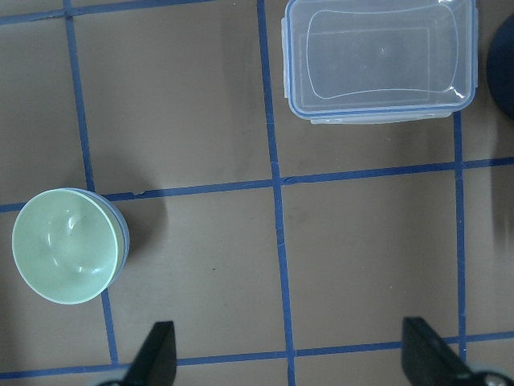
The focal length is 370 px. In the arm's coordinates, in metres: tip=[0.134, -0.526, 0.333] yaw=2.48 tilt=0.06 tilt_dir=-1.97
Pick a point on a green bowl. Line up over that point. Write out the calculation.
Green bowl: pixel (68, 252)
Where the gripper would land: (272, 223)
Error right in the picture ≈ -0.270 m
Error up in the picture ≈ -0.031 m
Picture right, in the arm's axes = (cos(yaw), sin(yaw)) = (cos(2.48), sin(2.48)) = (-0.789, 0.614)
Picture up, in the arm's axes = (-sin(yaw), cos(yaw)) = (-0.614, -0.789)
Move = error right × picture right + error up × picture up = -0.270 × (-0.789, 0.614) + (-0.031) × (-0.614, -0.789) = (0.232, -0.141) m
Goal = tip + move = (0.134, -0.526) + (0.232, -0.141) = (0.366, -0.667) m
Distance to move = √(0.232² + (-0.141)²) = 0.271 m
Lined up before the move (within 0.02 m)? 0.271 ≥ 0.02, so no
